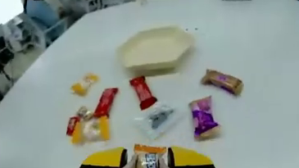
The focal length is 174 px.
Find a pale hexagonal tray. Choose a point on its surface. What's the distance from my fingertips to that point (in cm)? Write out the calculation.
Where the fingertips would meet: pixel (162, 138), depth ≈ 12.8 cm
Pale hexagonal tray: pixel (156, 50), depth ≈ 49.2 cm
Ahead = object depth - fingertip depth = 49.2 - 12.8 = 36.4 cm
Right of the fingertips ≈ 1.1 cm
Down from the fingertips ≈ -10.5 cm
Straight-line distance = √(ahead² + right² + down²) = √(36.4² + 1.1² + (-10.5)²) = 37.9 cm
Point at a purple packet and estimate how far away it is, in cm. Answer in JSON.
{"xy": [202, 116], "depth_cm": 26.2}
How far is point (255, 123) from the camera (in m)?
0.238
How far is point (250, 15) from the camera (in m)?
0.566
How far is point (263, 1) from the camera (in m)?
0.670
